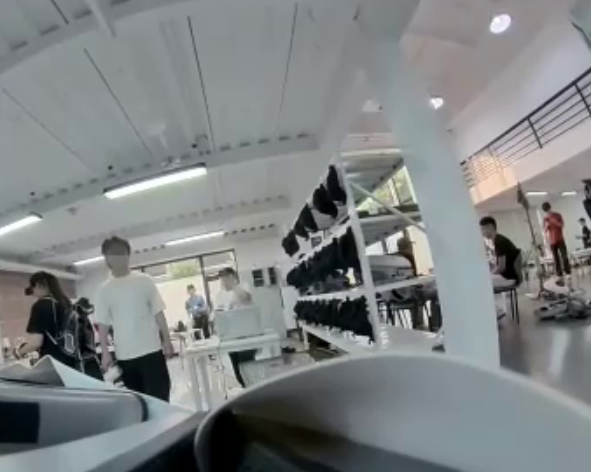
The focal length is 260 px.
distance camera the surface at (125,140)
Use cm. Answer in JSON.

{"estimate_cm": 237.1}

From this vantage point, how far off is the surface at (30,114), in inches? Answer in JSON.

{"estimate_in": 58.3}

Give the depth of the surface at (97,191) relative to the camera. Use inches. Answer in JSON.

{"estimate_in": 110.0}

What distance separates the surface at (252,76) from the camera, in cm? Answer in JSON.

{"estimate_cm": 221.1}

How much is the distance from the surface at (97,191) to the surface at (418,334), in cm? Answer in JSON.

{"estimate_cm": 382.8}

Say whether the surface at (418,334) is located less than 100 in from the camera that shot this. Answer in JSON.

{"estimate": true}

